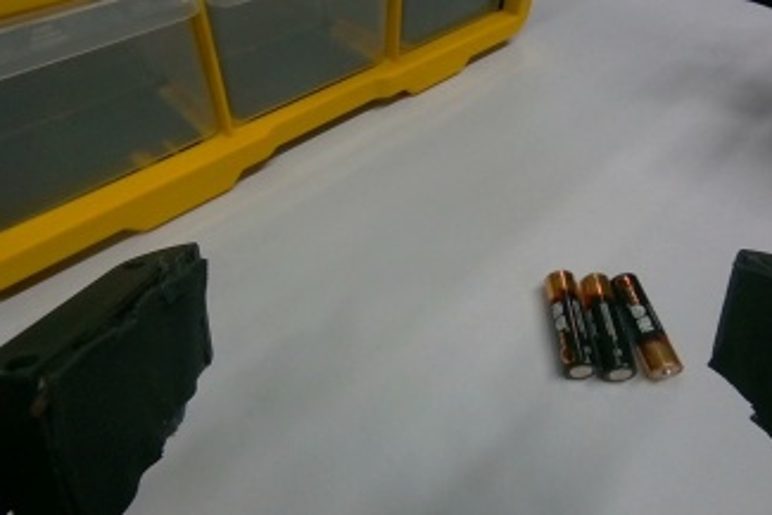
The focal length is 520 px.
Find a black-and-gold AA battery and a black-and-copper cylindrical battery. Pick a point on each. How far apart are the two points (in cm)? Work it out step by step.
Black-and-gold AA battery: pixel (642, 323), depth ≈ 22.2 cm
Black-and-copper cylindrical battery: pixel (614, 354), depth ≈ 21.1 cm
Offset across the image ≈ 2.0 cm
Depth offset = 22.2 - 21.1 = 1.1 cm
Distance = √(offset across the image² + depth offset²) = √(2.0² + 1.1²) = 2.3 cm
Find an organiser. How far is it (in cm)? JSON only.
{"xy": [58, 98], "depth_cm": 20.3}
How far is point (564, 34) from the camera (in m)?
0.430
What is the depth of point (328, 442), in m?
0.193
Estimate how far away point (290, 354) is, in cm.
21.5
